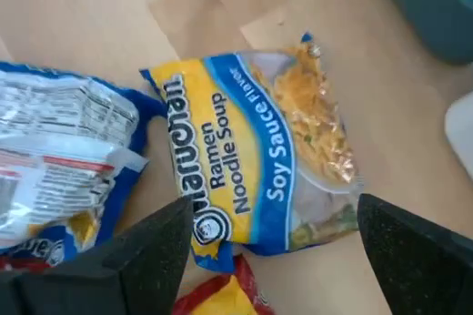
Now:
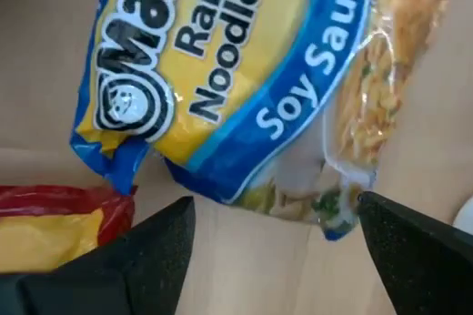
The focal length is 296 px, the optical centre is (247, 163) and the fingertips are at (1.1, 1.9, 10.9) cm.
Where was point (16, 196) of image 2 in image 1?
[191, 297]
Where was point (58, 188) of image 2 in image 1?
[206, 282]
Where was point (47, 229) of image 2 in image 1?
[216, 301]
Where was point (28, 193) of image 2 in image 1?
[195, 293]
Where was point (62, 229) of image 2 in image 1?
[223, 297]
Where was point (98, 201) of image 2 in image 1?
[228, 275]
